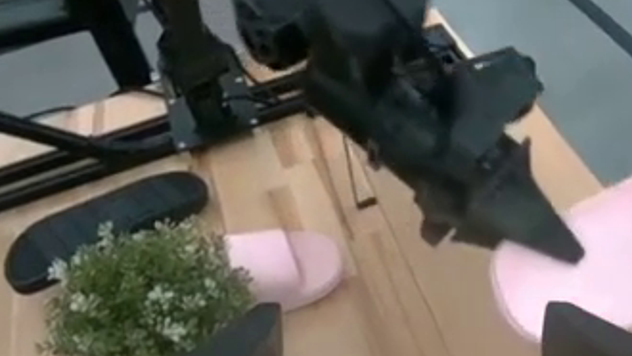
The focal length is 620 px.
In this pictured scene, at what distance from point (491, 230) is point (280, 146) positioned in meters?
0.549

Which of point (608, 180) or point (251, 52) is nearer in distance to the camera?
point (251, 52)

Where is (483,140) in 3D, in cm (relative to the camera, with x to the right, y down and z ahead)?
(8.9, -1.9, 32.3)

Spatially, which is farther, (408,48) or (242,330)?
(408,48)

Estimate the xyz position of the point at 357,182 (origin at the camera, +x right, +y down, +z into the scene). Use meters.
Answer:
(0.056, 0.007, 0.817)

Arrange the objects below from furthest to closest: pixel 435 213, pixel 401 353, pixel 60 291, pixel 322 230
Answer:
pixel 322 230, pixel 401 353, pixel 60 291, pixel 435 213

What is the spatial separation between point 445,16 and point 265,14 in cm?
230.1

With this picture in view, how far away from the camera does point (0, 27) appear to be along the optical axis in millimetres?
1154

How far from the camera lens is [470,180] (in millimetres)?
357

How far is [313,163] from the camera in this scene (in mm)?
859

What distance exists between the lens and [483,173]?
1.159 feet

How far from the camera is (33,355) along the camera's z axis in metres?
0.728

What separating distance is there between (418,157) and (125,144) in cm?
62.5

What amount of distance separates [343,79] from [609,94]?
1.969 meters

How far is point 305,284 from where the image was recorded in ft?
2.267

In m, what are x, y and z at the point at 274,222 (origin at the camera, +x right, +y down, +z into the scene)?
(-0.051, 0.058, 0.798)

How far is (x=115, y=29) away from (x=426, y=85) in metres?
0.951

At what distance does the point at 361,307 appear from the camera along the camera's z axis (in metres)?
0.687

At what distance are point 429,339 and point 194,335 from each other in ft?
0.856

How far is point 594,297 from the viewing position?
14.20 inches

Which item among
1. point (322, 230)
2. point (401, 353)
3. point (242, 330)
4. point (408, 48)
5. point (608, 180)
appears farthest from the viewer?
point (608, 180)

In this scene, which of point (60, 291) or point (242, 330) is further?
point (60, 291)

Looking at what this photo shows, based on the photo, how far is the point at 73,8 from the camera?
1158 mm
